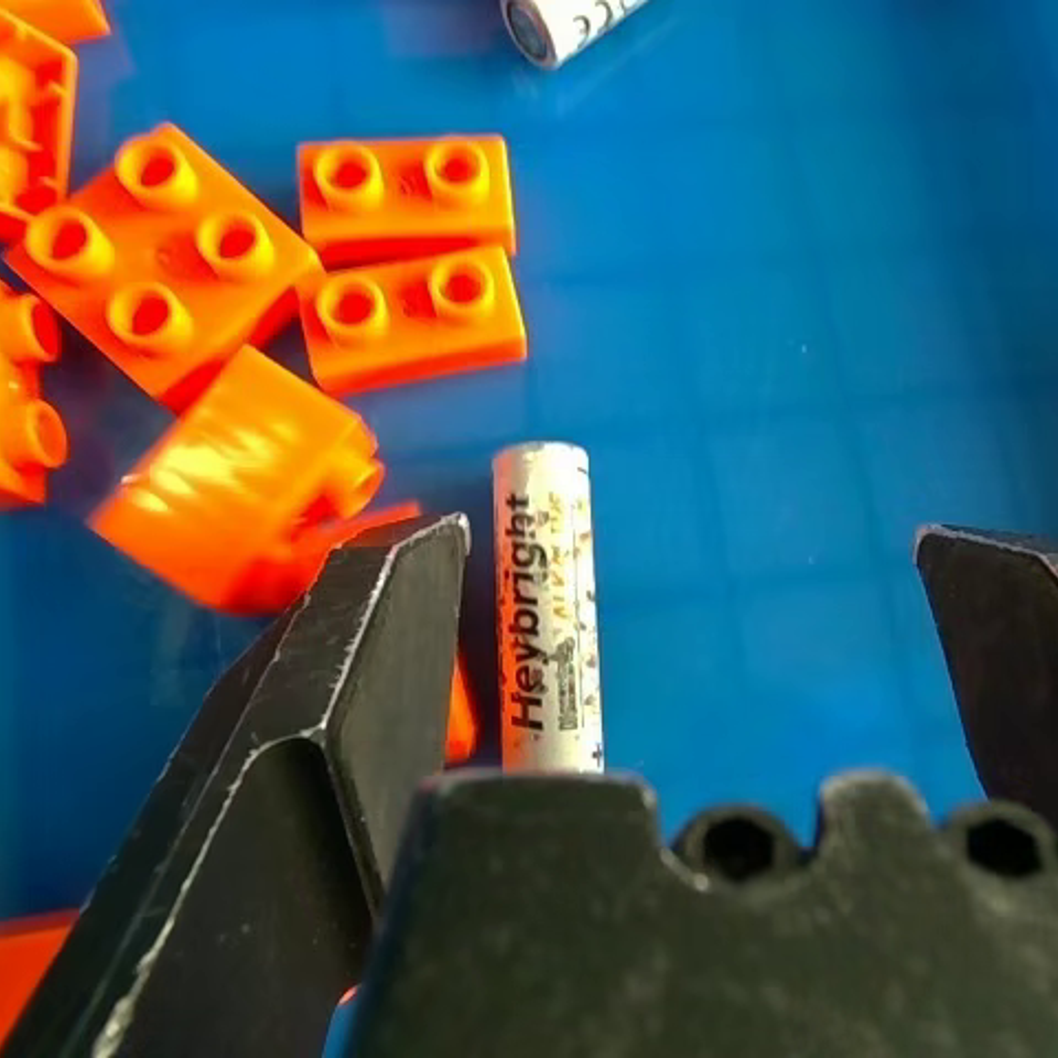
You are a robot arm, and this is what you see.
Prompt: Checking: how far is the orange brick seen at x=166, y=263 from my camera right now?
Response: 11.8 centimeters, roughly.

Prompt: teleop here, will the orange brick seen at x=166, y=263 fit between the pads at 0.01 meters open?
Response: No

